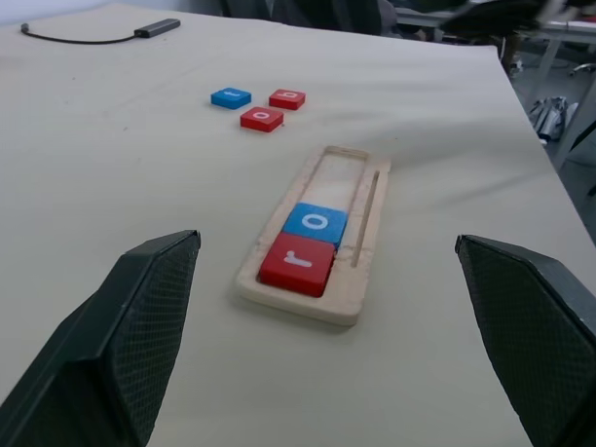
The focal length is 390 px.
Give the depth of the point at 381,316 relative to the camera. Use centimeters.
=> 19 centimeters
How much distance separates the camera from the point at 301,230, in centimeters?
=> 22 centimeters
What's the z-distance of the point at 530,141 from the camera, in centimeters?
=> 38 centimeters
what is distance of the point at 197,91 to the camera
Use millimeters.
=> 445 millimeters
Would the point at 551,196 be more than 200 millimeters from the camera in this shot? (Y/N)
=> Y
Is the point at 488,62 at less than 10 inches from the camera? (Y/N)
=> N
